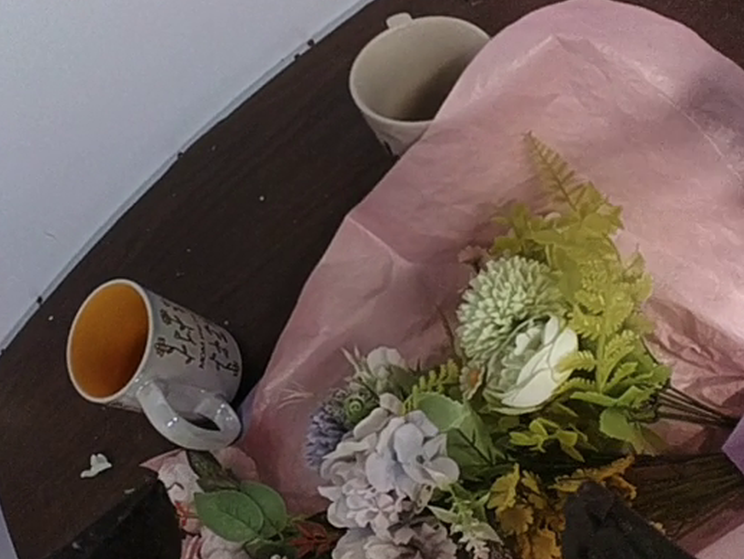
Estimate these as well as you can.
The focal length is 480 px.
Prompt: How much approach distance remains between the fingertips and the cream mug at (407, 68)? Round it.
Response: 27 cm

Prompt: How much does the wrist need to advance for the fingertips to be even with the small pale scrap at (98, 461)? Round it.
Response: 22 cm

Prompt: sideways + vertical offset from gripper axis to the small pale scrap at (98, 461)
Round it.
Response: left: 26 cm and down: 25 cm

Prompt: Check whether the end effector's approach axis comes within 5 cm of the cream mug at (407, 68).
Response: no

